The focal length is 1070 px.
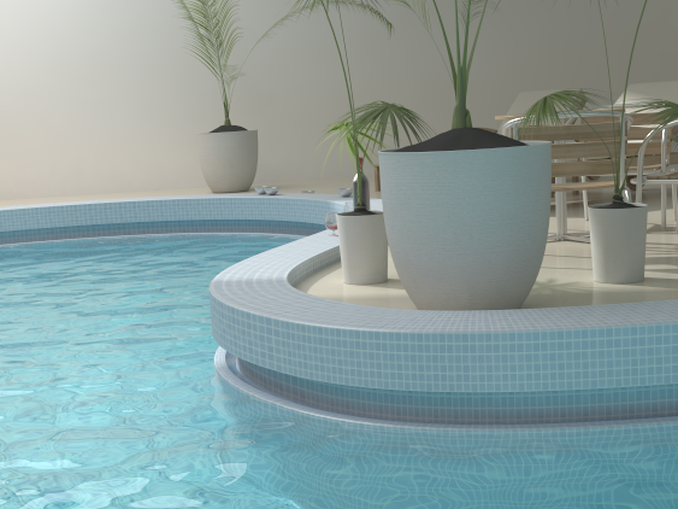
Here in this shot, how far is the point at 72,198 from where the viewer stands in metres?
11.9

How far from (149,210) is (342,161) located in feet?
10.5

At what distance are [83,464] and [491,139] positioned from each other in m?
1.93

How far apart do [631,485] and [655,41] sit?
10.4 m

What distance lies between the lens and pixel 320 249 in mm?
5757

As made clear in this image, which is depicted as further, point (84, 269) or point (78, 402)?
point (84, 269)

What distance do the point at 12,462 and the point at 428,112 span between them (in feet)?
31.5

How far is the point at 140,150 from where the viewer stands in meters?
12.3

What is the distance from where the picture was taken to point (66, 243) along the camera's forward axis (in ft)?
31.9

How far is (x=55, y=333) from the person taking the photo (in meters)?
5.52

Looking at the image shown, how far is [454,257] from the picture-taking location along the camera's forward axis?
3.99 m

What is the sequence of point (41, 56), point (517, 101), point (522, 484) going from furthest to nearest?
point (41, 56) → point (517, 101) → point (522, 484)

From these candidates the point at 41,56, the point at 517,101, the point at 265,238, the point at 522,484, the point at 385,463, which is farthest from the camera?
the point at 41,56

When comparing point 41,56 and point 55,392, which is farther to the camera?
point 41,56

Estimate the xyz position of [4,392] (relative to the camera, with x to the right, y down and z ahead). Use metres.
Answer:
(-1.39, 0.57, 4.33)

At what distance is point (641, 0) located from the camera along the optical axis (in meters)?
12.6

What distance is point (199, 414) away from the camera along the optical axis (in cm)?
390

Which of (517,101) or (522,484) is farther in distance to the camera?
(517,101)

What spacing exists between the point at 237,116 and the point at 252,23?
1064 millimetres

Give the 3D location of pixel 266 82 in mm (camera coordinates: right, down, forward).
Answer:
(-835, -1978, 12298)

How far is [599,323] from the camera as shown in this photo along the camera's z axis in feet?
11.7

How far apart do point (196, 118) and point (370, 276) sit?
7.66 m

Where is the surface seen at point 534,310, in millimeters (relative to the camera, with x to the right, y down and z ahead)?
(679, 196, 3820)
